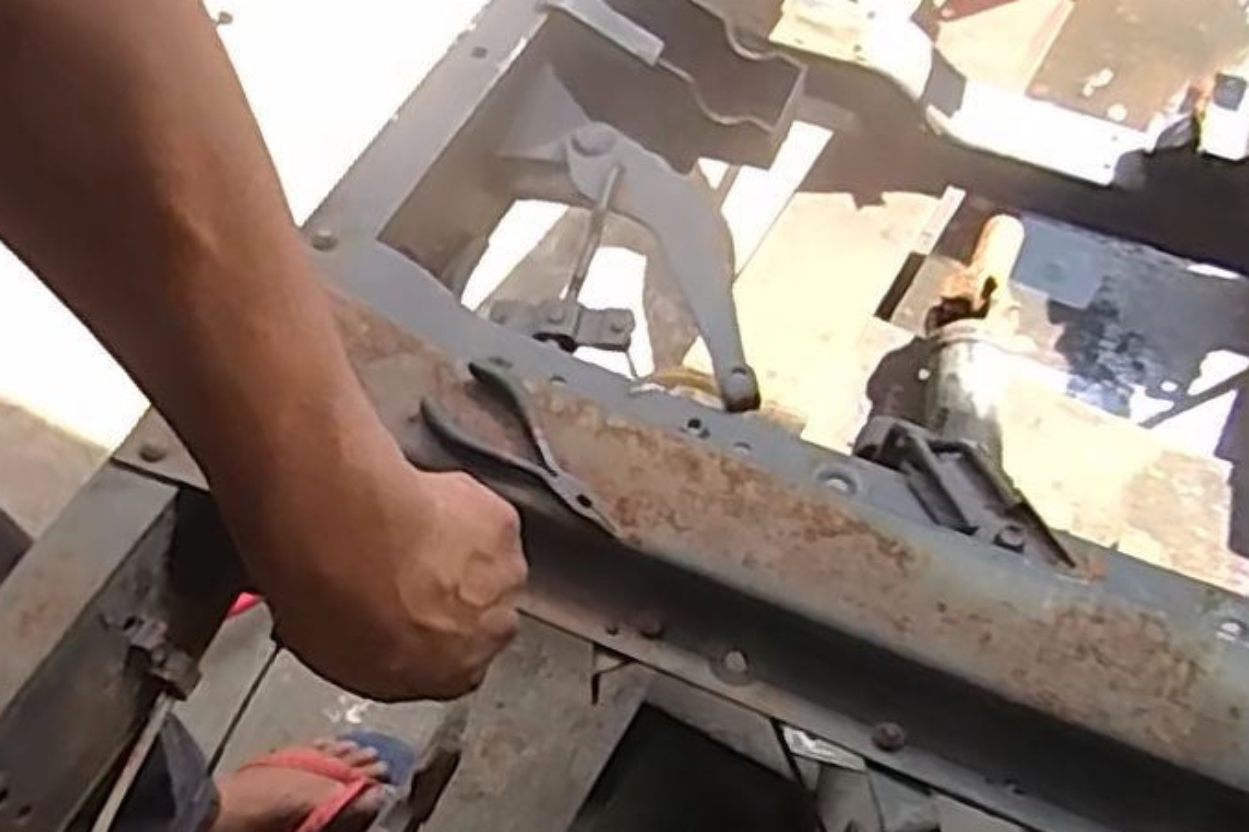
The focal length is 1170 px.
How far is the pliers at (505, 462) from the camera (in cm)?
55.5
